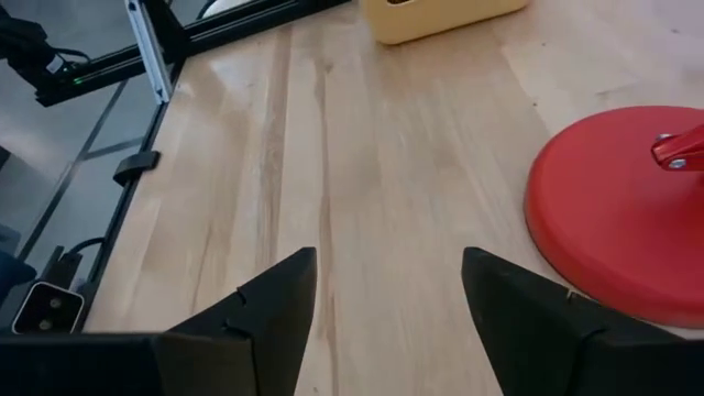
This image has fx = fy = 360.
**Question:** Alignment to the yellow bin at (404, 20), two components please: lateral and vertical.
**Answer:** 4.3 cm right / 10.2 cm up

